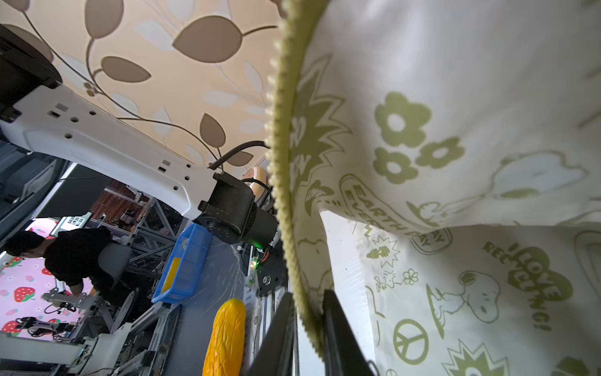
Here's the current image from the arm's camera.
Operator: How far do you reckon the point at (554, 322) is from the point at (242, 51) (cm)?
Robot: 58.5 centimetres
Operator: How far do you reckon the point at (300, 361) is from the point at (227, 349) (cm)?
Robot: 11.7 centimetres
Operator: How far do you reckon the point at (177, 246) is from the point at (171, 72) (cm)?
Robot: 46.6 centimetres
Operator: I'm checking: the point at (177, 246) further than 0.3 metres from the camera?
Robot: yes
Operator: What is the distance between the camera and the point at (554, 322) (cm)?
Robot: 13.4 centimetres
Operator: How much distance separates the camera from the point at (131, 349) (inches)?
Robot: 25.8 inches
